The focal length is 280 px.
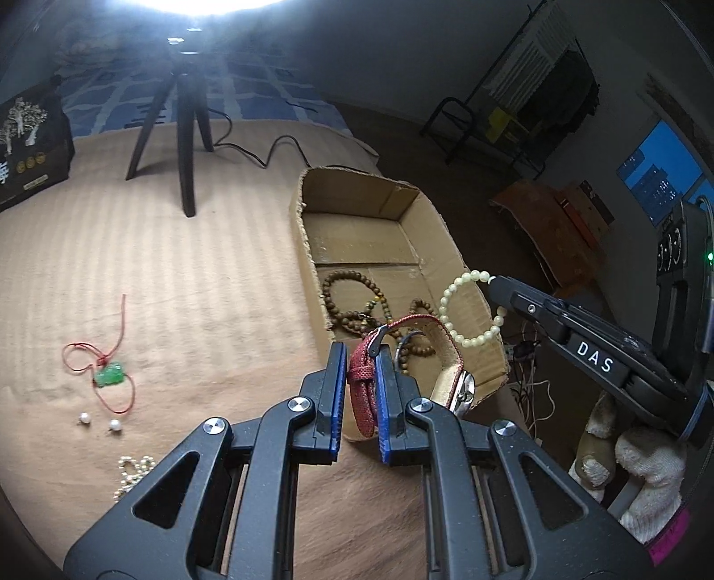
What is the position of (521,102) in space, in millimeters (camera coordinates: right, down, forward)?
(1180, -1292, 1406)

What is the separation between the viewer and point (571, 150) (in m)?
1.884

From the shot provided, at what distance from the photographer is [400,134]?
4.985ft

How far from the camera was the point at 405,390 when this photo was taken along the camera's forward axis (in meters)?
0.091

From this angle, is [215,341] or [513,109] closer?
[215,341]

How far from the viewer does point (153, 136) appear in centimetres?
28.8

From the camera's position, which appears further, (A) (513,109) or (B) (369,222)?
(A) (513,109)

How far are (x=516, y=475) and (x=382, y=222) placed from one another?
340mm

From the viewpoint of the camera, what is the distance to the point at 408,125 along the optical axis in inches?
66.98

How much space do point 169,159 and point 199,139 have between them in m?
0.067

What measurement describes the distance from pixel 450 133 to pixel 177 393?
2.293 metres

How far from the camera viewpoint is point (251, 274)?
0.824 ft

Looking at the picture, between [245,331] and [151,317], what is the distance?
8.8 cm

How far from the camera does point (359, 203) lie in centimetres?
33.4

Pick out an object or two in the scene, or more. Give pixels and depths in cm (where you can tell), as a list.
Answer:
- pale chain (133, 473)
- wristwatch (440, 352)
- red cord (101, 361)
- cardboard box (308, 263): 20.8 cm
- black tripod (185, 130): 20.7 cm
- dark printed bag (26, 151)

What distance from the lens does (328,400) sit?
8.1 centimetres

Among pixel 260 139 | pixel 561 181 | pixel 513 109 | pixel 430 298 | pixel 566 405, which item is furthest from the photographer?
pixel 561 181

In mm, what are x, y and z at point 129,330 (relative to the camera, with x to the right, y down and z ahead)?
(-191, 41, 169)
